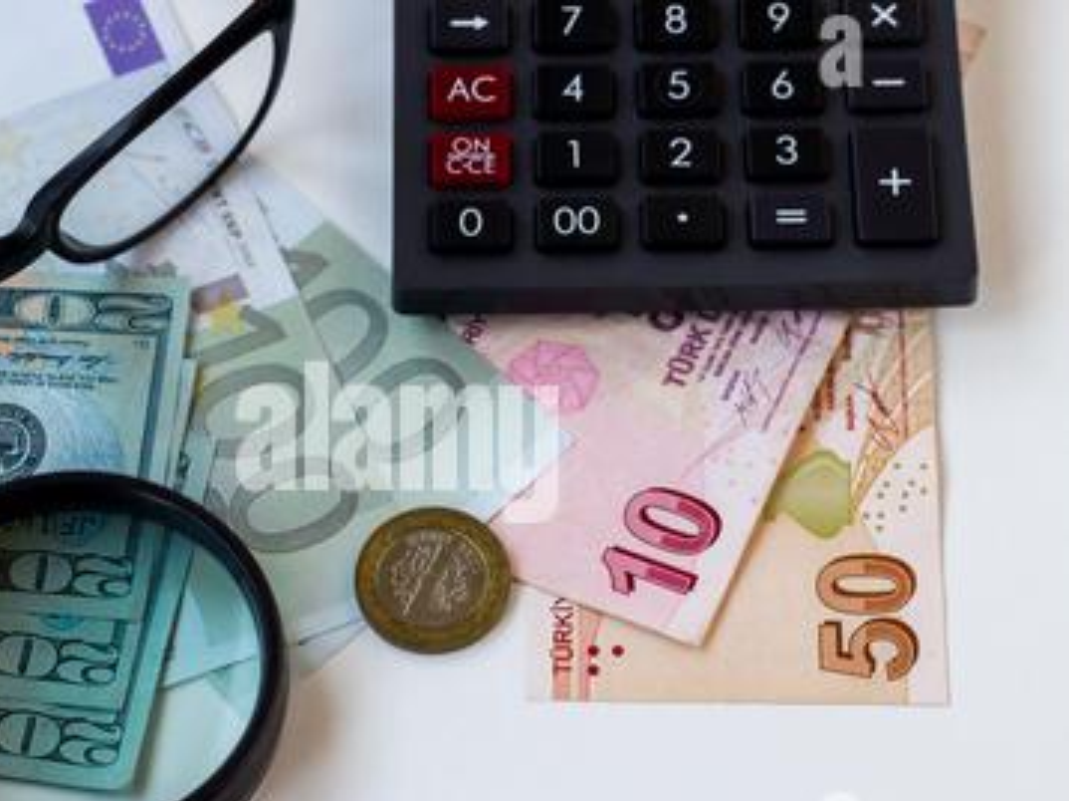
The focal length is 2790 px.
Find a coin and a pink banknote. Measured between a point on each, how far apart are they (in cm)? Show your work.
Coin: at (434, 581), depth ~ 46.1 cm
Pink banknote: at (658, 449), depth ~ 47.1 cm
Offset in the image plane ~ 4.4 cm
Depth offset = 47.1 - 46.1 = 1.0 cm
Total distance = sqrt(offset in the image plane**2 + depth offset**2) = sqrt(4.4**2 + 1.0**2) = 4.5 cm
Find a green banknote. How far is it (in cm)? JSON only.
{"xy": [52, 694], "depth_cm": 45.5}
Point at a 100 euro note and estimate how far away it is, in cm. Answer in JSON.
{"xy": [326, 416], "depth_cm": 47.5}
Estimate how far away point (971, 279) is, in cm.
46.8
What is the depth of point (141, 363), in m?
0.478
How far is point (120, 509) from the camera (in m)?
0.458
